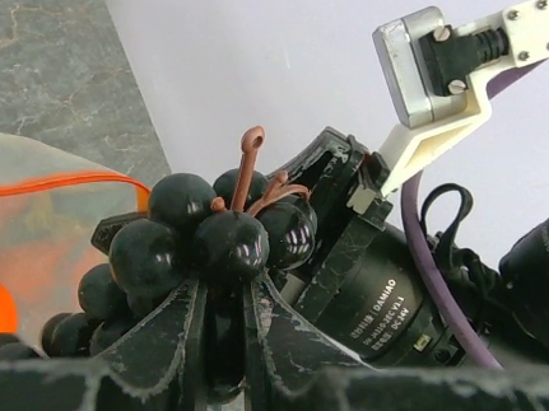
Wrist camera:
Input: How much farther into the scene does pixel <335, 308> lie than pixel <245, 272>?
a. 7.0cm b. 17.1cm c. 11.0cm d. 4.5cm
Output: a
Input: How long would a straight line from pixel <307, 47> to pixel <245, 272> be?
a. 90.6cm b. 62.8cm c. 43.5cm d. 130.8cm
Output: b
Input: From the camera's point of view, is pixel <343, 280> or pixel <482, 8> farther away?
a. pixel <482, 8> b. pixel <343, 280>
Output: a
Input: Depth-wise, which is further back, pixel <194, 14> or pixel <474, 83>?
a. pixel <194, 14> b. pixel <474, 83>
Output: a
Input: What's the depth of pixel <307, 47> in this frame?
a. 32.8cm b. 70.5cm
Output: b
Input: Roughly how far is pixel <482, 8> from pixel <343, 280> in the actual scene?
a. 56.1cm b. 142.4cm c. 89.4cm
Output: a
